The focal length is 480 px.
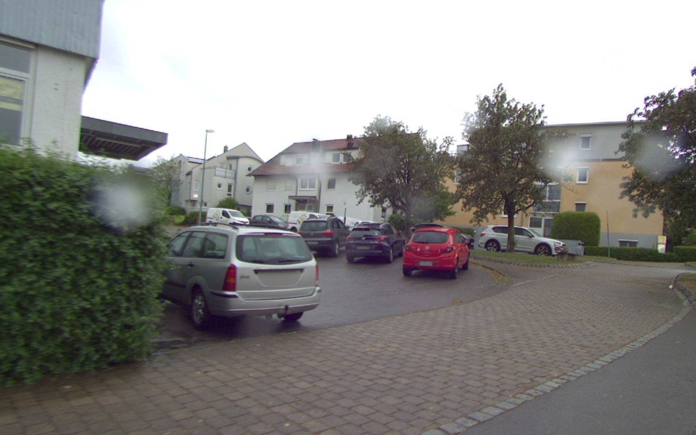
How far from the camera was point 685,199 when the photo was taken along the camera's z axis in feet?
52.0

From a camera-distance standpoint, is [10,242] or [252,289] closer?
[10,242]

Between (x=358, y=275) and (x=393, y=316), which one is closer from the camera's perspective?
(x=393, y=316)

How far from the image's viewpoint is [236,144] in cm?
6726

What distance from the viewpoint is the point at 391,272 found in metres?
15.6

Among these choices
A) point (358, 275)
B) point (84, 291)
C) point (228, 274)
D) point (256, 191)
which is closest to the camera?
point (84, 291)

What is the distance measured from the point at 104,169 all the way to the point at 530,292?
31.7ft

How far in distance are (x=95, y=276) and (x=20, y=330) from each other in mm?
746

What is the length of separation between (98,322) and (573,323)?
6.95m

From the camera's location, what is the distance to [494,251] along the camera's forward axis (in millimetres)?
22825

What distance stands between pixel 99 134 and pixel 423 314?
15.6 m

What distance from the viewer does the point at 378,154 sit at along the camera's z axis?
2628cm

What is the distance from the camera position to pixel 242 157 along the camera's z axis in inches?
2574

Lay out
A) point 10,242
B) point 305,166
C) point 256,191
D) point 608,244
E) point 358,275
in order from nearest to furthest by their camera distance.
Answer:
point 10,242
point 358,275
point 608,244
point 305,166
point 256,191

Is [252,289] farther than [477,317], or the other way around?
[477,317]

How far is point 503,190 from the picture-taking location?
23.8 m

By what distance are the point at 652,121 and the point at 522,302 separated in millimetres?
8499

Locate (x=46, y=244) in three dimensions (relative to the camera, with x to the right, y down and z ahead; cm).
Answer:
(-282, 25, 467)

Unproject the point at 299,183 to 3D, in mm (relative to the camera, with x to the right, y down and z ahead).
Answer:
(-5313, -3624, 54554)

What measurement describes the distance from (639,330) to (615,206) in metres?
33.3

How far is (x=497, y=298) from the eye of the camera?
413 inches

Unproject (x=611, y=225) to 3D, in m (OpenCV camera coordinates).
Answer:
(20.46, 0.57, 36.56)

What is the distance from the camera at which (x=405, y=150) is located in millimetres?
26342
